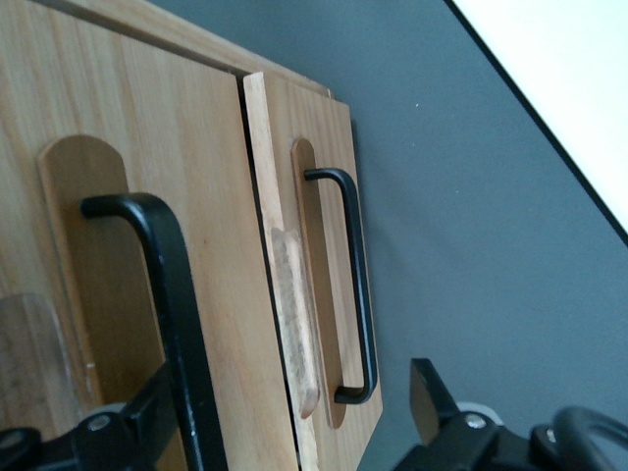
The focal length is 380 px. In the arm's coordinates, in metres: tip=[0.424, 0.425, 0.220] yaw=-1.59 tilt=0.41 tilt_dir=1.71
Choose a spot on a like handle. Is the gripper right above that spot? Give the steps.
Like handle: at (355, 285)
Going straight down, the gripper lands at: (407, 245)
Gap right in the image ~ -0.009 m
Gap up in the image ~ -0.001 m
Image right, in the arm's axes = (cos(yaw), sin(yaw)) = (cos(-1.59), sin(-1.59)) = (-0.019, -1.000)
Image up, in the arm's axes = (-sin(yaw), cos(yaw)) = (1.000, -0.019)
Move = gap right * image right + gap up * image up = -0.009 * (-0.019, -1.000) + (-0.001) * (1.000, -0.019) = (-0.001, 0.009) m
New position = tip + move = (0.424, 0.425) + (-0.001, 0.009) = (0.423, 0.434) m
Distance to move = sqrt((-0.001)**2 + 0.009**2) = 0.009 m
Lined up (within 0.02 m)? 0.009 < 0.02, so yes
